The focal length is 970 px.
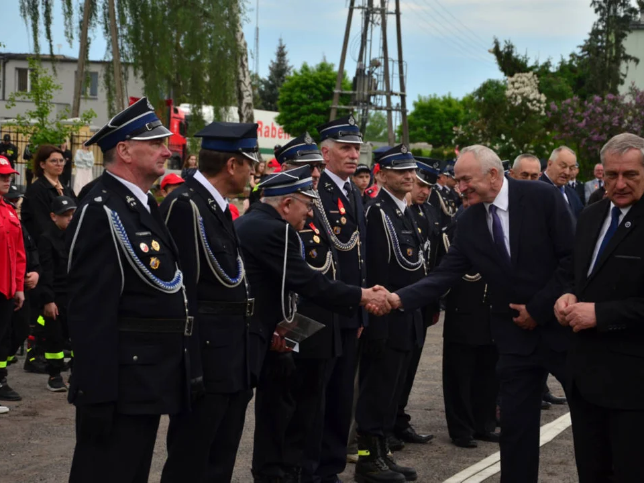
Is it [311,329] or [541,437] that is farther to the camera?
[541,437]

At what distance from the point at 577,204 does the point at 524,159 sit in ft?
9.09

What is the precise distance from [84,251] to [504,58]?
52920 mm

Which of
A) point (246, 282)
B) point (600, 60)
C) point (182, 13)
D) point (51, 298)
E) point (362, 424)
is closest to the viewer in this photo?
point (246, 282)

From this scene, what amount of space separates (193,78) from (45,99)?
11.1 m

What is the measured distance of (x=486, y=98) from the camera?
118ft

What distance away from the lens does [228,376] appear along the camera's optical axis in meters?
5.05

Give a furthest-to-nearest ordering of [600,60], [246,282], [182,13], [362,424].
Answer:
1. [600,60]
2. [182,13]
3. [362,424]
4. [246,282]

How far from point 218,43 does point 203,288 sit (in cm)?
2650

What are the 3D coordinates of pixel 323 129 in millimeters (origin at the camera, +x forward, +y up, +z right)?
(7497, 864, 8)

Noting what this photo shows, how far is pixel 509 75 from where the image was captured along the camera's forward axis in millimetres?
54220

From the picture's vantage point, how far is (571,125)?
3196 cm

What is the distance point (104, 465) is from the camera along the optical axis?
438cm

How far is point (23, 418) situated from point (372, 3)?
82.0 feet

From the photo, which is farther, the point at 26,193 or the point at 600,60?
the point at 600,60

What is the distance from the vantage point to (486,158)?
6062 millimetres

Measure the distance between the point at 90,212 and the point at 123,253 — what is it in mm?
236

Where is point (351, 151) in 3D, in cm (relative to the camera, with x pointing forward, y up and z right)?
(721, 67, 22)

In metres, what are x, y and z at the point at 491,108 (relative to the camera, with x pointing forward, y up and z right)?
(35.30, 4.86, 6.18)

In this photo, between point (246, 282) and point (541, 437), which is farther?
point (541, 437)

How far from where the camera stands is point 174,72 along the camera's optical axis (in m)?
31.2

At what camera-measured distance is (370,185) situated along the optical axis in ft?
48.3

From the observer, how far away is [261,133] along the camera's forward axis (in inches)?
2534
